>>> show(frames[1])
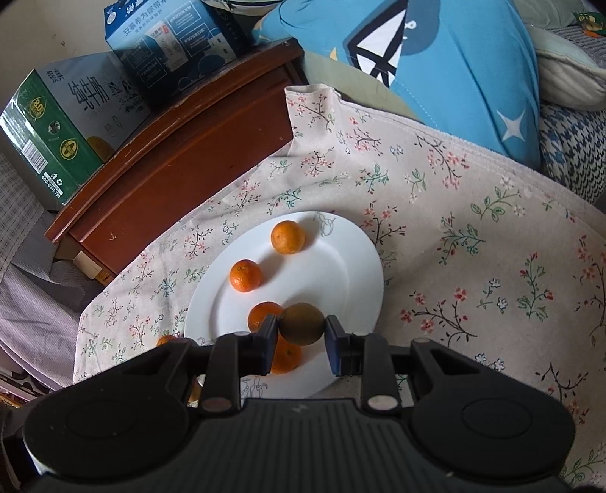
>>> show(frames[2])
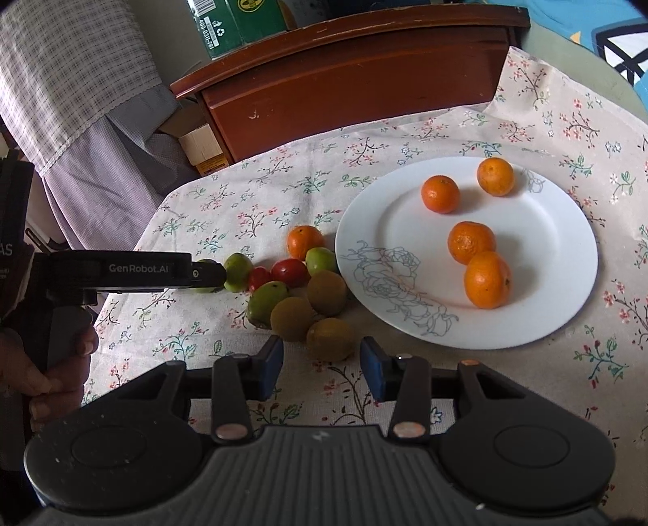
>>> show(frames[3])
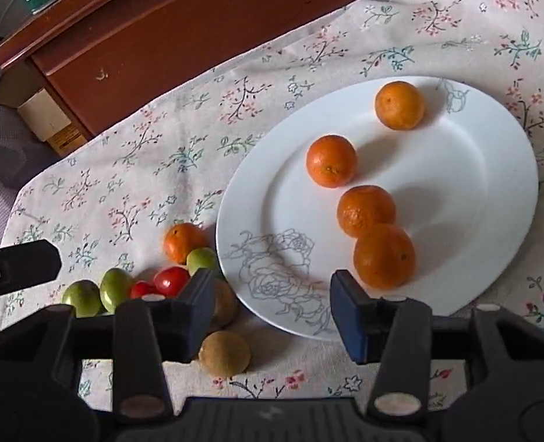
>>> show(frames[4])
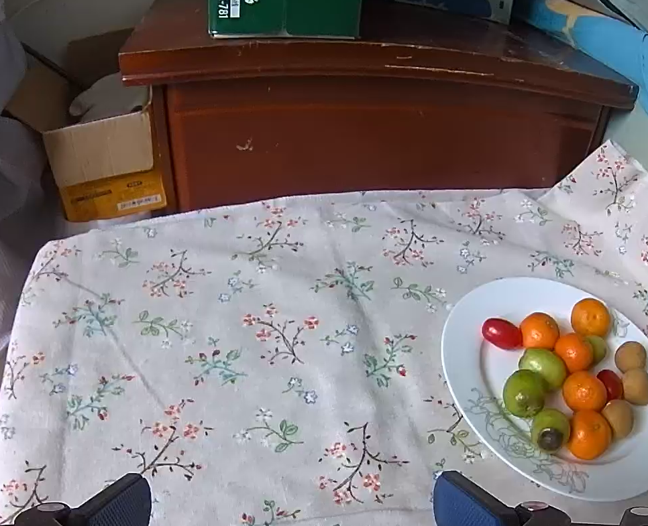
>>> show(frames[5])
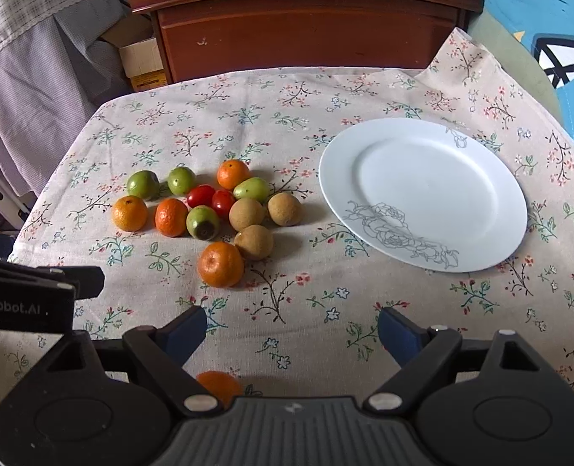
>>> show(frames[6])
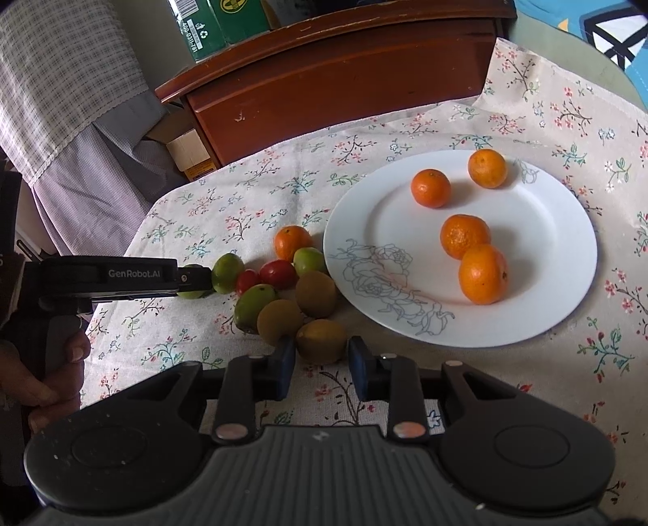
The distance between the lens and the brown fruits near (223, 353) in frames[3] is 22.4 centimeters.
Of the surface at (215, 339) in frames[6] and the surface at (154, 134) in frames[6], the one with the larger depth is the surface at (154, 134) in frames[6].
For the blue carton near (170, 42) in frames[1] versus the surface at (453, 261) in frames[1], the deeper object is the blue carton near (170, 42) in frames[1].
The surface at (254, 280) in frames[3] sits 25.3 centimeters from the camera.
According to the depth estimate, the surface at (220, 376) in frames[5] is 16.4 centimeters from the camera.
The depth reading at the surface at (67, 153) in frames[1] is 27.9 centimeters.
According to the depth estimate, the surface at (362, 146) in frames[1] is 30.5 centimeters from the camera.
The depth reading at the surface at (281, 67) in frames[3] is 40.3 centimeters.
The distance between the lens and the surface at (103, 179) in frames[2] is 48.3 centimeters.
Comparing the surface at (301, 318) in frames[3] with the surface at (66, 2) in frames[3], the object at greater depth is the surface at (66, 2) in frames[3].
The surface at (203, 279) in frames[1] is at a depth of 31.2 centimeters.
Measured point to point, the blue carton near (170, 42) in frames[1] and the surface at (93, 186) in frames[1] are 34.2 centimeters apart.
